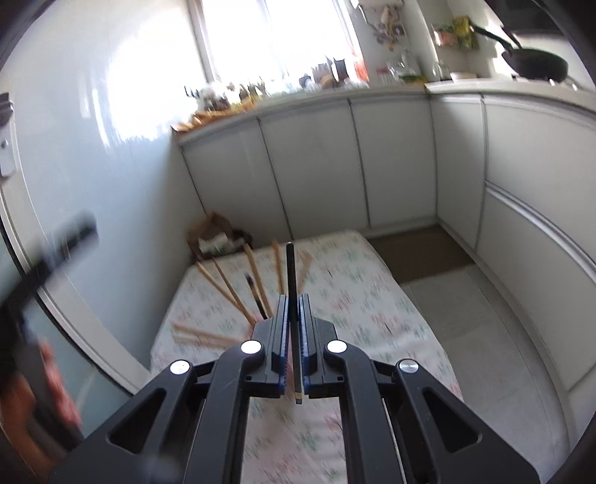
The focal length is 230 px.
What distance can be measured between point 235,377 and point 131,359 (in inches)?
20.08

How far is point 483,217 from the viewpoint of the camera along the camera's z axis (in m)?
0.66

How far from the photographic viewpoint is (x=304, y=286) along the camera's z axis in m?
0.55

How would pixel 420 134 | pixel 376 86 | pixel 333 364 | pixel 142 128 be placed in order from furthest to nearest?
1. pixel 420 134
2. pixel 376 86
3. pixel 142 128
4. pixel 333 364

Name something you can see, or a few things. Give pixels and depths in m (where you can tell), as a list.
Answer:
- table (373,298): 0.465 m
- dark chopstick (291,268)

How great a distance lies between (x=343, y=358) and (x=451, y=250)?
3.787ft

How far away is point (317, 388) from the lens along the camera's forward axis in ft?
0.21

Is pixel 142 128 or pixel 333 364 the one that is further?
pixel 142 128

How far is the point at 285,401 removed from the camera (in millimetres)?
317

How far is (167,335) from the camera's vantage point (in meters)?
0.49

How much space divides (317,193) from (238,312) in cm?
70.5

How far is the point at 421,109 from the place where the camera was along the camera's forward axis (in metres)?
0.80

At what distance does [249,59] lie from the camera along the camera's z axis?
1.20 meters

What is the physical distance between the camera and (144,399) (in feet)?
0.15

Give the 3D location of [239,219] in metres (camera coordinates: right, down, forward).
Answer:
(-0.273, -0.133, 1.124)

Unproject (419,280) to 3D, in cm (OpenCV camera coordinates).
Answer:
(53.1, 14.4, 85.9)

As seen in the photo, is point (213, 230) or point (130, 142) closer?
point (130, 142)

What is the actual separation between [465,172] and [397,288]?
0.65 meters
